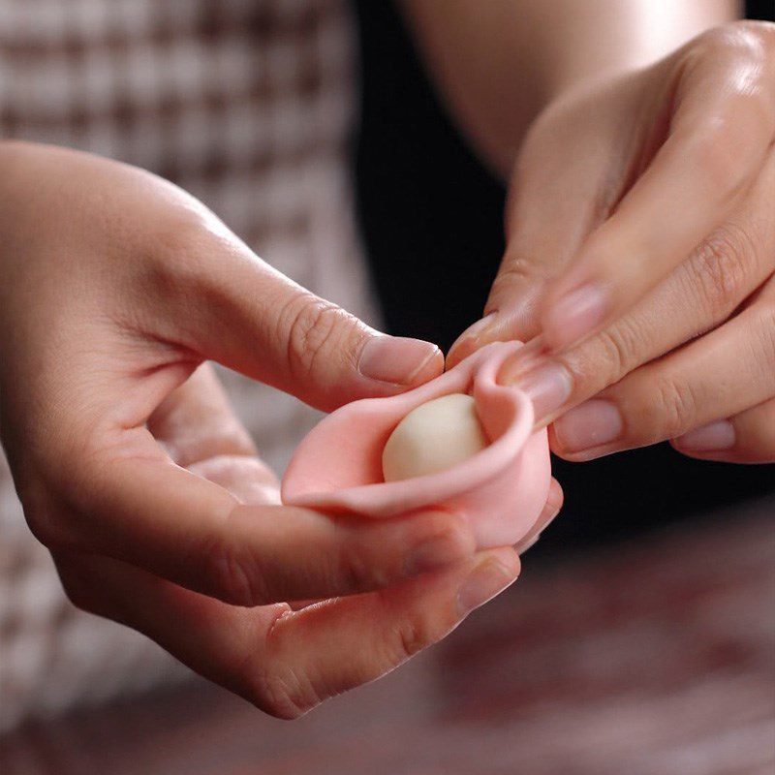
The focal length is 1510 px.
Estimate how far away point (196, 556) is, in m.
0.326
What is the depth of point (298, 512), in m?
0.315
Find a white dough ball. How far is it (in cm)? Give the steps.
Location: (433, 438)
Opposite edges: (382, 469), (476, 413)
Size in the image = sqrt((476 - 382)**2 + (469 - 413)**2) = 109 px
True size ~ 2.3 cm
Depth = focal length * true size / size in the image = 1510 * 2.3 / 109 = 31.9 cm
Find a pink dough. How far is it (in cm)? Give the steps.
Location: (458, 487)
Opposite edges: (288, 468), (547, 450)
Size in the image = sqrt((547 - 288)**2 + (468 - 450)**2) = 260 px
True size ~ 5.5 cm
Depth = focal length * true size / size in the image = 1510 * 5.5 / 260 = 31.9 cm
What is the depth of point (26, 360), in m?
0.358
